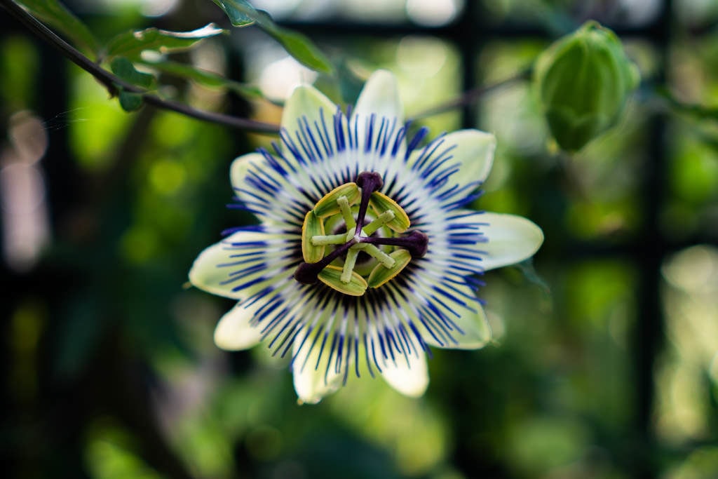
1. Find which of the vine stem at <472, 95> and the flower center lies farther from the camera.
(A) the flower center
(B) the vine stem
(B) the vine stem
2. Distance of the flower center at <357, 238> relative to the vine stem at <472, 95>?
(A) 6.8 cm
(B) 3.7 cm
(A) 6.8 cm
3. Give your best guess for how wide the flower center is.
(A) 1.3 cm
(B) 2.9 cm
(B) 2.9 cm
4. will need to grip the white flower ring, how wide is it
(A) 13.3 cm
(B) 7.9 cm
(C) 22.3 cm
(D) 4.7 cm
(B) 7.9 cm
